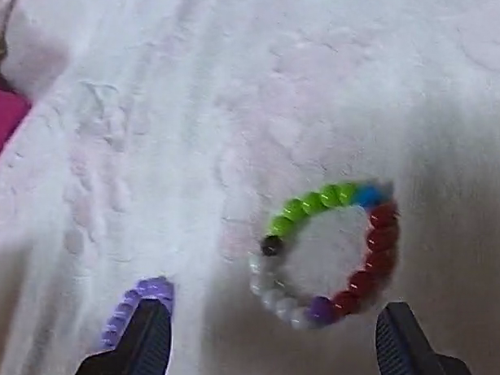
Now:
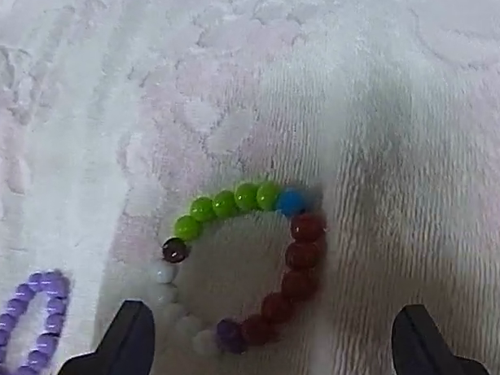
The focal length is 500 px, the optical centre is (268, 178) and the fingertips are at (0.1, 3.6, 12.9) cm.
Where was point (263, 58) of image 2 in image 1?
[334, 78]
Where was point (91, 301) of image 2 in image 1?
[197, 298]
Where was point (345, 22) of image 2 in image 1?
[401, 42]
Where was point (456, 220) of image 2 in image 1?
out of view
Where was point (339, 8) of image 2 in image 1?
[395, 30]
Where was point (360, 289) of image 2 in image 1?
[429, 262]
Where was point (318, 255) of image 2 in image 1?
[393, 237]
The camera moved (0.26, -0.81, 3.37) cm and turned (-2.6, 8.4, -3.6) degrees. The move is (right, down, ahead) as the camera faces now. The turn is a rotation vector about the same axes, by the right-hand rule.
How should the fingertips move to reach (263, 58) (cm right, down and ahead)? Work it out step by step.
In image 1: (334, 78)
Lens distortion: small
Corrected for the turn = (334, 78) rotated by (2.6, -8.4, 3.6) degrees = (267, 57)
Parallax in x = 267 - 263 = 4 px, too small to triangulate
Depth ≈ 20.3 cm
Right of the camera = (x - centre x) · depth / focal length = (263 - 268) · 20.3 / 500 = -0.2 cm
Down from the camera = (y - centre y) · depth / focal length = (58 - 178) · 20.3 / 500 = -4.9 cm
Offset = (right, down, depth) - fingertips = (-0.2, -4.9, 20.3) - (0.1, 3.6, 12.9) = (-0.3, -8.5, 7.4) cm
Is that point where the fingertips would close? no
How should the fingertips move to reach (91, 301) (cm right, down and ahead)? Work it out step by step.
In image 1: (197, 298)
Lens distortion: too large to triangulate
Depth ≈ 19.2 cm
Right of the camera ≈ -7.3 cm
Down from the camera ≈ 5.1 cm
Offset = (right, down, depth) - fingertips = (-7.3, 5.1, 19.2) - (0.1, 3.6, 12.9) = (-7.4, 1.5, 6.3) cm
Is that point where the fingertips would close? no
